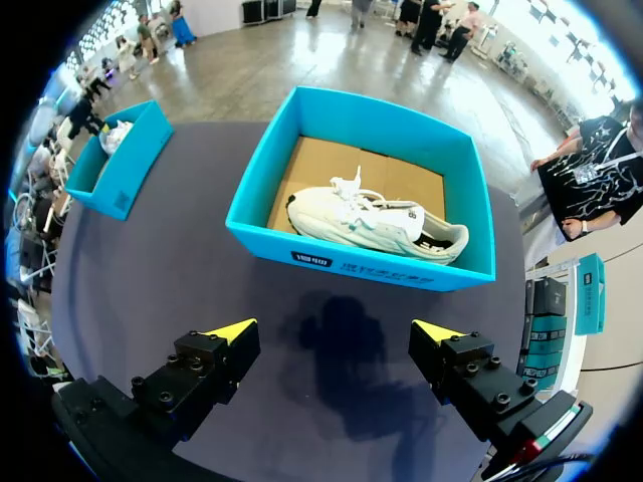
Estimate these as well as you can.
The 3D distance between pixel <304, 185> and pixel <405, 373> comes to 40.5 centimetres.
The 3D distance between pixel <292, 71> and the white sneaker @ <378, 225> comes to 246.7 centimetres.
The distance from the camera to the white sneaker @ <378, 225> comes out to 28.1 centimetres.
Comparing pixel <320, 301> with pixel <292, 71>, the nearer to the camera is pixel <320, 301>.
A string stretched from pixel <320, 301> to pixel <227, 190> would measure 29.1 centimetres.
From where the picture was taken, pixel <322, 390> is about 30.2 centimetres away.
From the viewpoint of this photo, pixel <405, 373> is 32.2 centimetres away.
